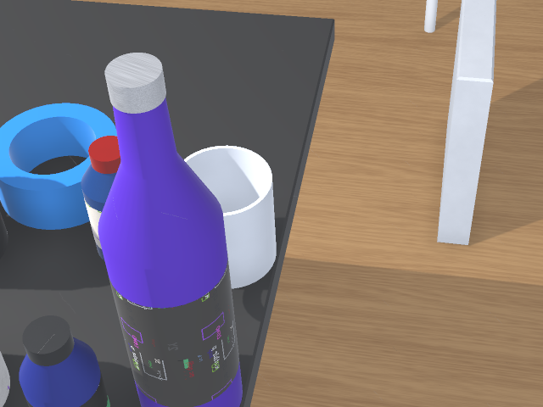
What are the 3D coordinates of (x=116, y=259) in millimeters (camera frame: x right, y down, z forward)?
(-90, 32, 565)

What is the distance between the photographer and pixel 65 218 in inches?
32.84

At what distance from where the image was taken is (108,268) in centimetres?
58.8

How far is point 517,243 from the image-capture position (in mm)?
1973

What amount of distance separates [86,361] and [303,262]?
1.348 meters

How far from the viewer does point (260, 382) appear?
1.763m

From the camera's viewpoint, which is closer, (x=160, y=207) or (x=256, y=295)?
(x=160, y=207)

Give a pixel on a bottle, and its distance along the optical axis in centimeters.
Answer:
(59, 367), 61.0 centimeters

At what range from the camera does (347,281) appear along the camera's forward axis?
1.921m

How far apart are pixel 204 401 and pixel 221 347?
5.0 cm

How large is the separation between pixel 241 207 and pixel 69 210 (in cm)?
14.8

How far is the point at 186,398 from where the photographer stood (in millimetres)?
655

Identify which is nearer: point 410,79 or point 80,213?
point 80,213

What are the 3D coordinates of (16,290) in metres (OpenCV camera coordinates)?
(-0.210, 0.071, 0.796)

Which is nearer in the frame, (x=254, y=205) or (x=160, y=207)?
(x=160, y=207)

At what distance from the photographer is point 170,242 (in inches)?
21.82

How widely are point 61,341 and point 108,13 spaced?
55.7 cm

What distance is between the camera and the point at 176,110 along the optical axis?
0.948 m
